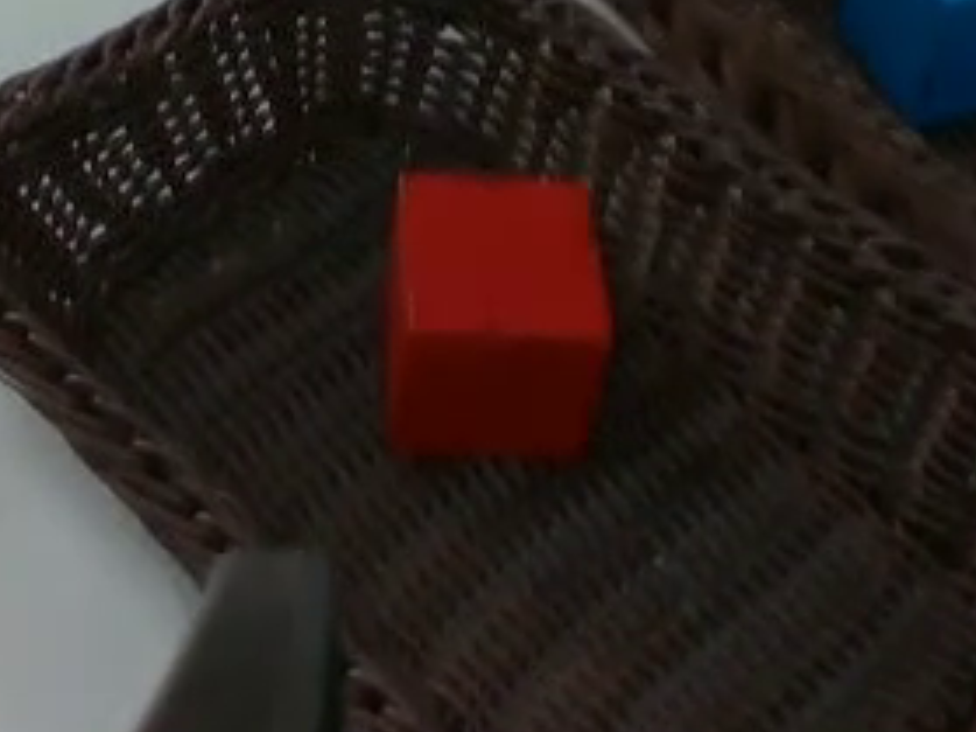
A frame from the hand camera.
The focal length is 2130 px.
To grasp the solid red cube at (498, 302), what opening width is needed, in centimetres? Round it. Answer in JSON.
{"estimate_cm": 5}
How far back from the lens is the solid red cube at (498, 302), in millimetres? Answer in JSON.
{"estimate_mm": 505}
